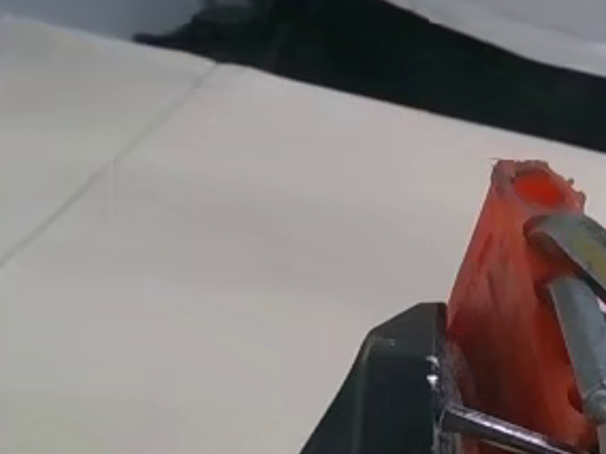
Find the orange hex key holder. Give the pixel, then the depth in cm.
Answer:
(511, 391), 8.1 cm

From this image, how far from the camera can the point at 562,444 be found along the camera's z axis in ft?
0.226

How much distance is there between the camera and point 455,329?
0.101m

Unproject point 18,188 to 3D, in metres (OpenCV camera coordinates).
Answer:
(-0.130, -0.017, 0.413)

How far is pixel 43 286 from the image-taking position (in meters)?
0.353

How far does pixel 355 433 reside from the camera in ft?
0.222

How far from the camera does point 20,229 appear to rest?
38.4 cm

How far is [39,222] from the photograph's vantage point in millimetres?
392

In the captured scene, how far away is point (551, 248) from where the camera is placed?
88 millimetres

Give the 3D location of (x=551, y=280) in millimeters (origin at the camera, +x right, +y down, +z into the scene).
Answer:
(26, 6, 85)

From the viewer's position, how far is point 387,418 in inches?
2.67
